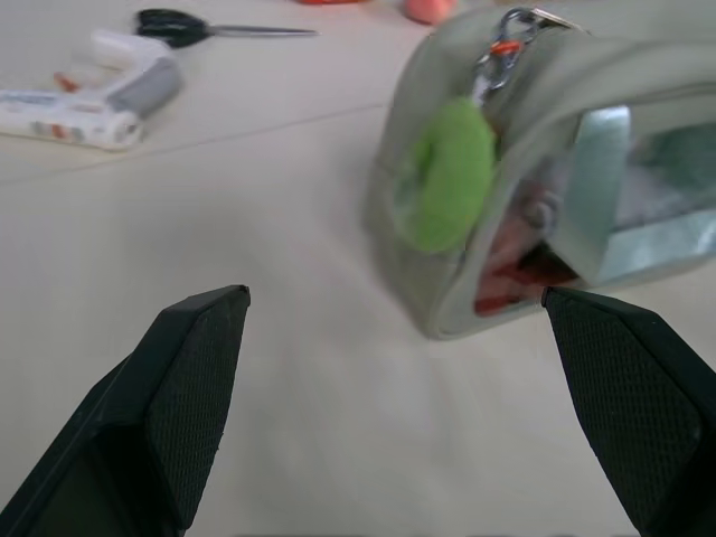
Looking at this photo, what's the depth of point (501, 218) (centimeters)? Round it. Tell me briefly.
The range from the camera to point (501, 218) is 19 centimeters.
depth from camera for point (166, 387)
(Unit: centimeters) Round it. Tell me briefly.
Point (166, 387) sits 6 centimeters from the camera.
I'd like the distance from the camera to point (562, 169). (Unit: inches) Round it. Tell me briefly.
The distance from the camera to point (562, 169) is 7 inches.
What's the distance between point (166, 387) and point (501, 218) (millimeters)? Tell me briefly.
The distance of point (166, 387) from point (501, 218) is about 159 millimeters.
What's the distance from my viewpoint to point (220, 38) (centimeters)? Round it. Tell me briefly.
Point (220, 38) lies at roughly 41 centimeters from the camera.
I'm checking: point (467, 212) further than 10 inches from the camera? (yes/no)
no
